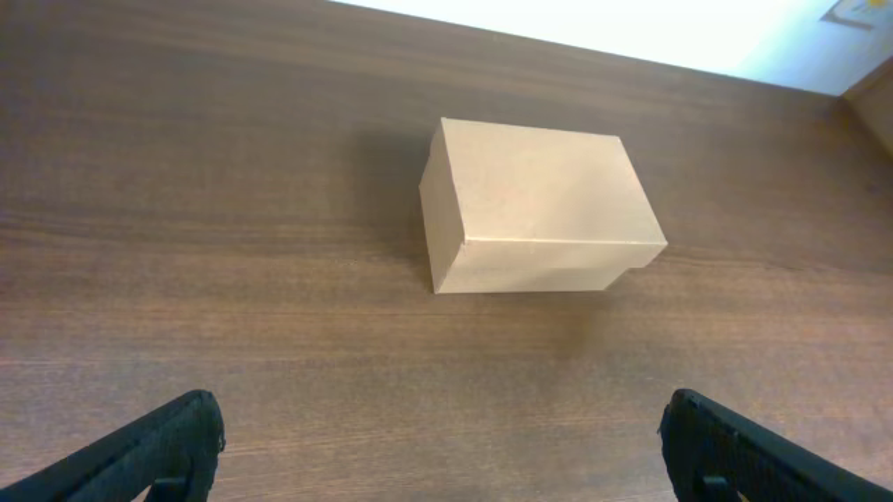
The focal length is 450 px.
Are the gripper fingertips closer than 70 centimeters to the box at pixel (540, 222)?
Yes.
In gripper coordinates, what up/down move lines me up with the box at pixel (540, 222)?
Down: 7.4 centimeters.
